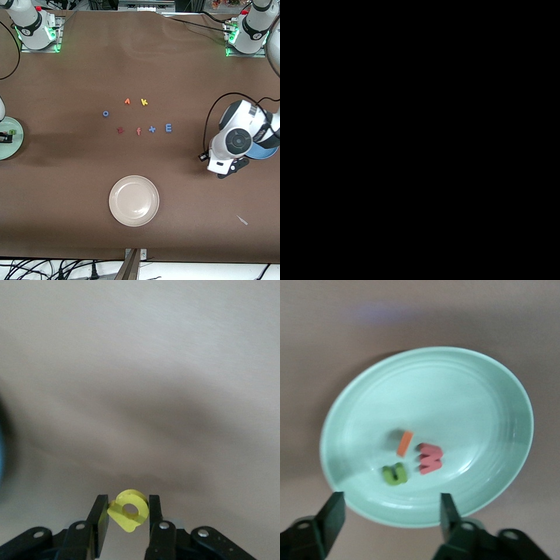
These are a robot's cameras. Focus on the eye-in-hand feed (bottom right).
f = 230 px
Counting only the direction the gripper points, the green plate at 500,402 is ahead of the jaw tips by 2.2 inches.
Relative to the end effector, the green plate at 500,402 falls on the right.
